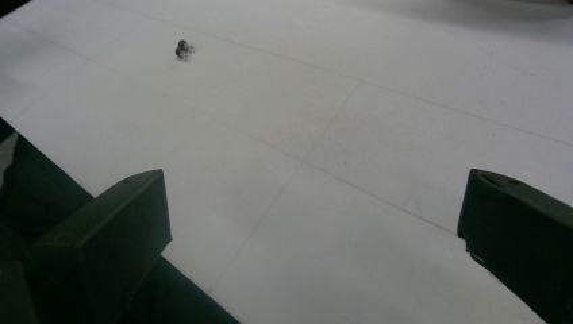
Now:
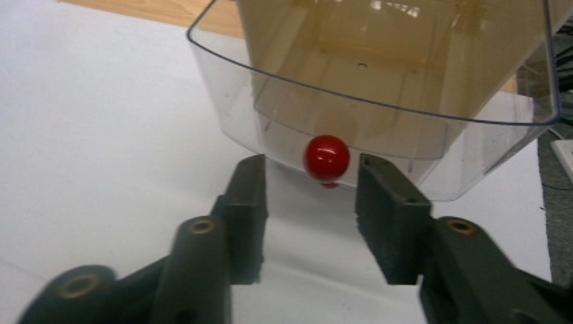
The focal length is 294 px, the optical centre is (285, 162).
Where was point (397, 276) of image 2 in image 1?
on the gripper
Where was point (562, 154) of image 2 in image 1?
out of view
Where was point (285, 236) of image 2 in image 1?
[461, 34]
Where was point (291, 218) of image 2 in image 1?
[466, 23]
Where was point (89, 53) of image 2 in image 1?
out of view
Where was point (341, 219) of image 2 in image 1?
[519, 24]
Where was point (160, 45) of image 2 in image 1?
out of view
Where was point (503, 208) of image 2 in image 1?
out of view
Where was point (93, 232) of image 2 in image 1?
[294, 30]
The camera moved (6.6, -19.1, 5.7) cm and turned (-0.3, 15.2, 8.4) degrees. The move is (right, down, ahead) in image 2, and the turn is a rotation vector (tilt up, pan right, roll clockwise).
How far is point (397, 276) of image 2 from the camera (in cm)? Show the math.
In image 1: it moves with the camera, so can't triangulate
Estimated depth: about 7.8 cm
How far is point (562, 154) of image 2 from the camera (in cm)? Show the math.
In image 1: out of view, so can't triangulate
Estimated depth: about 103.2 cm
